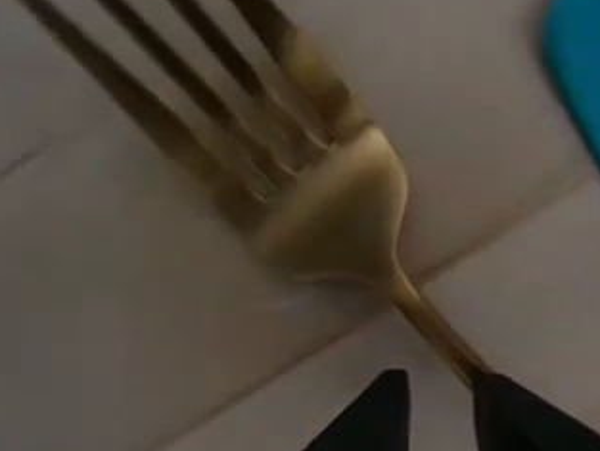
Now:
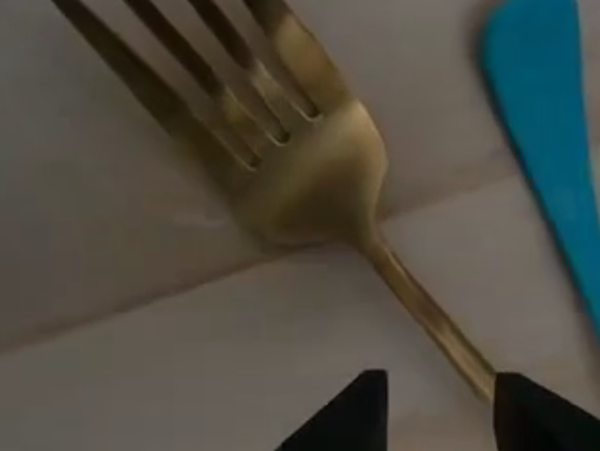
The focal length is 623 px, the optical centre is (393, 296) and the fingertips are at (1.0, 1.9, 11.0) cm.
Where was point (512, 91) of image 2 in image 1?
[584, 84]
